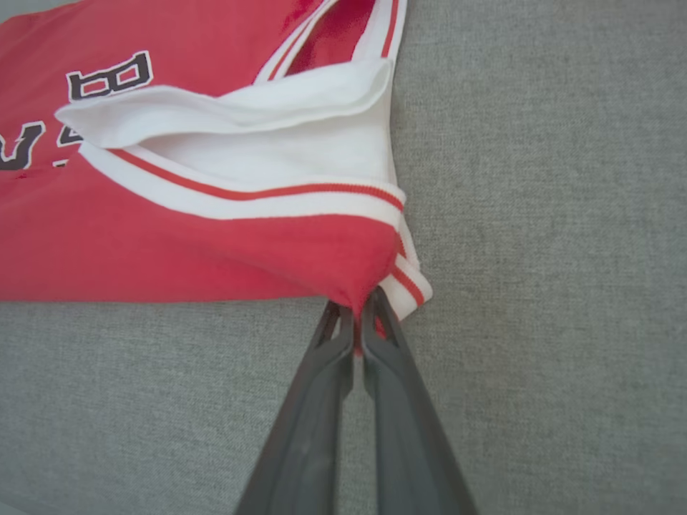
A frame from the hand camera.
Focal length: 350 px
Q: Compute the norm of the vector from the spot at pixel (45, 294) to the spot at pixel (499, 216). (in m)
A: 0.199
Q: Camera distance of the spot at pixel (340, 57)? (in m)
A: 0.156
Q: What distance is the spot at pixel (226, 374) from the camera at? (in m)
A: 0.137
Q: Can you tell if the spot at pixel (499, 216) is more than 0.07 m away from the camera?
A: yes
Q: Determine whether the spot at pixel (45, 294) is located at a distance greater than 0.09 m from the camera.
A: yes
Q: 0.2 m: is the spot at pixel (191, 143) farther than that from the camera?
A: no
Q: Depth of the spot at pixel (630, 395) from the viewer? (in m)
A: 0.097
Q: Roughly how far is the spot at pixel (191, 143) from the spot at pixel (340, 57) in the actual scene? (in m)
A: 0.075
